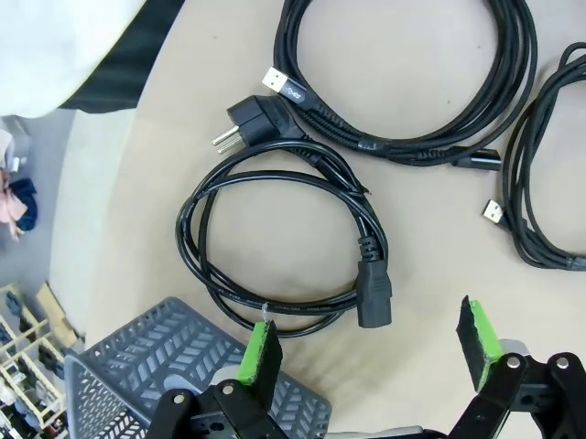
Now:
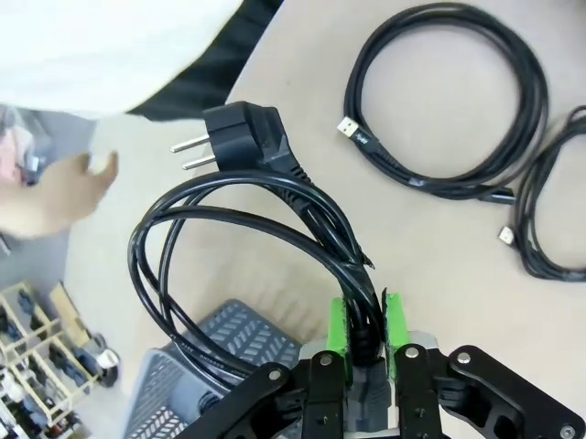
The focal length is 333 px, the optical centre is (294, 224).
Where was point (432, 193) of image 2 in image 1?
[390, 158]
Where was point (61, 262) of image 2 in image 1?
[46, 262]
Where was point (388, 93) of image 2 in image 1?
[329, 38]
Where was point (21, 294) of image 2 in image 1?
[9, 297]
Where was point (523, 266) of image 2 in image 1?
[516, 251]
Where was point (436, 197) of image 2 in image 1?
[395, 163]
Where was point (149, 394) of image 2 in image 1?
[91, 402]
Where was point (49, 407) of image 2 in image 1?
[41, 409]
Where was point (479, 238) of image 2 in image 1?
[457, 216]
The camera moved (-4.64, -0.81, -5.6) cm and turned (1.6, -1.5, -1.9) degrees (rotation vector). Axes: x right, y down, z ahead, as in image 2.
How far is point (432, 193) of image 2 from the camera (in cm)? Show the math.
In image 1: (390, 158)
Lens distortion: too large to triangulate
Estimated depth ≈ 25.8 cm
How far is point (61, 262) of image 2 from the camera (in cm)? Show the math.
In image 1: (46, 262)
Lens distortion: too large to triangulate
Estimated depth ≈ 202.3 cm
